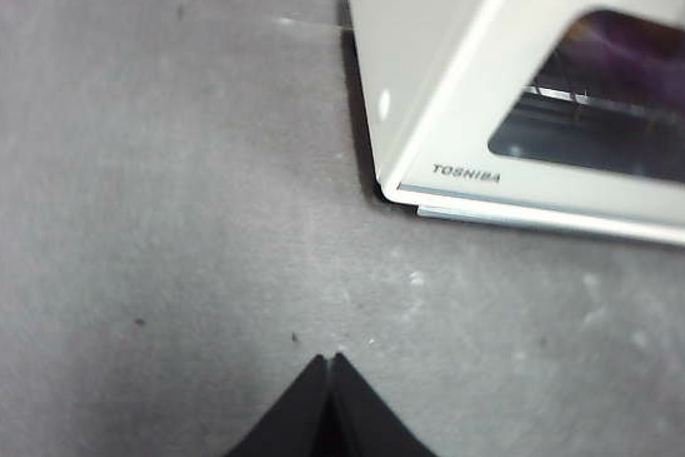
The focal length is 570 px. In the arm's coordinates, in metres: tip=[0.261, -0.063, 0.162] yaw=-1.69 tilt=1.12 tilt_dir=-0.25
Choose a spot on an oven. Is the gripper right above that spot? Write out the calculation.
Oven: pixel (446, 56)
Going straight down, the gripper lands: below the picture
Error right in the picture: about 0.055 m
Error up in the picture: about 0.170 m
Picture right, in the arm's axes = (cos(yaw), sin(yaw)) = (cos(-1.69), sin(-1.69)) = (-0.119, -0.993)
Picture up, in the arm's axes = (-sin(yaw), cos(yaw)) = (0.993, -0.119)
Move = error right * picture right + error up * picture up = 0.055 * (-0.119, -0.993) + 0.170 * (0.993, -0.119) = (0.162, -0.075) m
New position = tip + move = (0.261, -0.063) + (0.162, -0.075) = (0.423, -0.138) m
Distance to move = sqrt(0.162^2 + (-0.075)^2) = 0.179 m
Lined up (within 0.02 m)? 0.179 >= 0.02, so no
